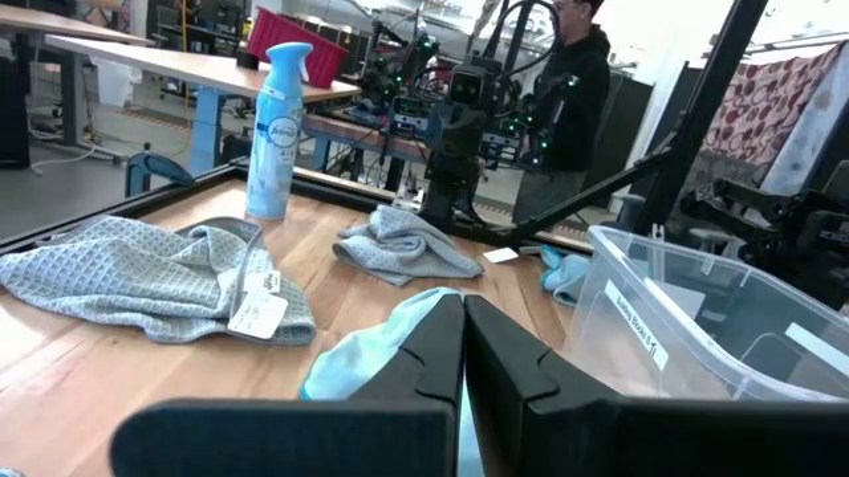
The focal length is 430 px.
<question>After a 50 centimeters push forward along its pointing axis, is the end effector still shy of the cloth at (122, 272)?</question>
<answer>No.</answer>
<question>Is the gripper more to the left than the cloth at (122, 272) is?</question>
<answer>No.</answer>
